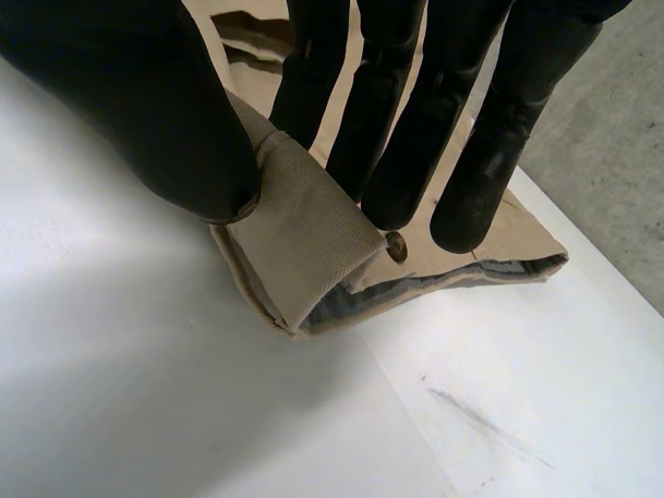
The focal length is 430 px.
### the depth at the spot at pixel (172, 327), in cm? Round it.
15 cm

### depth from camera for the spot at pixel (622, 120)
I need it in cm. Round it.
58 cm

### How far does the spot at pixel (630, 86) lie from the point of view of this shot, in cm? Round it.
57 cm

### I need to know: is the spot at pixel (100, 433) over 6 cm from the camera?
yes

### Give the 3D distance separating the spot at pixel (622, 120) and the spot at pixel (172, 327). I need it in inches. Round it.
26 in

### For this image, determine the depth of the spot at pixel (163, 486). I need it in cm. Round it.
12 cm

